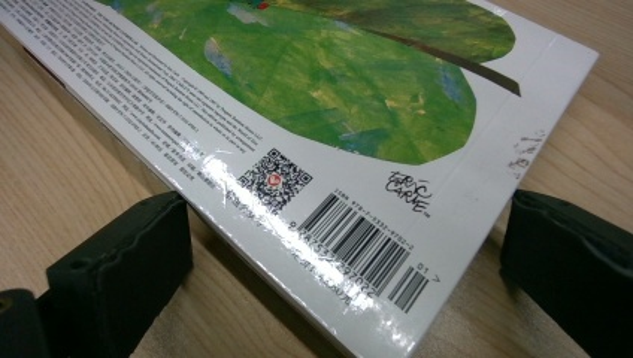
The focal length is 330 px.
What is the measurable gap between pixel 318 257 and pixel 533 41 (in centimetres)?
9.5

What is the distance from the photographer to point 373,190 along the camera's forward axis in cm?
7.6

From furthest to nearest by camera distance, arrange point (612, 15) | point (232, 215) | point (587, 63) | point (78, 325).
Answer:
point (612, 15)
point (587, 63)
point (232, 215)
point (78, 325)

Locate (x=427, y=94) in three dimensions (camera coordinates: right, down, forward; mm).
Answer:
(31, -23, 89)

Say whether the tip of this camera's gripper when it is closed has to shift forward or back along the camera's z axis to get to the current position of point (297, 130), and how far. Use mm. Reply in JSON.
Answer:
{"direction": "back", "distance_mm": 29}

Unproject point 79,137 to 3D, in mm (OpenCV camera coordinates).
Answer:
(-84, -15, 115)

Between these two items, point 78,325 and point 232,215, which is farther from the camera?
point 232,215

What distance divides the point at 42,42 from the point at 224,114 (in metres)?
0.065

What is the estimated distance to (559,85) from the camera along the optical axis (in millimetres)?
93

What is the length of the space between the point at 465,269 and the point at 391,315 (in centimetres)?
1.9

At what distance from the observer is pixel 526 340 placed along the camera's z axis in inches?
3.37

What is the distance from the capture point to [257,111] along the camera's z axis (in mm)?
86

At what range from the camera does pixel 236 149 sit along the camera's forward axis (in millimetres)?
80

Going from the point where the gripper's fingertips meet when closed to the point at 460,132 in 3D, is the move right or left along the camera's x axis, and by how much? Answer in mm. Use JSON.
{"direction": "right", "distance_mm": 29}

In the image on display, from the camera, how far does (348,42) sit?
0.099 metres

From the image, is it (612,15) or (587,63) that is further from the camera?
(612,15)

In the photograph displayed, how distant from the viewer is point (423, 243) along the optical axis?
71 millimetres

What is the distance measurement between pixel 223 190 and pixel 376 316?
4.3 cm

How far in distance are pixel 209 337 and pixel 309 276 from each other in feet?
0.129

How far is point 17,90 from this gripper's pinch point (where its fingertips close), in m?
0.132

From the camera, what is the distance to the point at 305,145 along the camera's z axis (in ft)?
0.266

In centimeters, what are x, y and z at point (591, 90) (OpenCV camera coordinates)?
(10.6, -3.4, 12.3)

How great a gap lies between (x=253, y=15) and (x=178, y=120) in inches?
1.82

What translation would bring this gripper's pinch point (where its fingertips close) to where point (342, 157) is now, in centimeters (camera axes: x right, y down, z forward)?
(-0.2, -1.2, -3.3)

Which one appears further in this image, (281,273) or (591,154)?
(591,154)

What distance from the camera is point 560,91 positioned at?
3.61 inches

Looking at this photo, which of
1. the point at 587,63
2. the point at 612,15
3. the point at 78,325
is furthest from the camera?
the point at 612,15
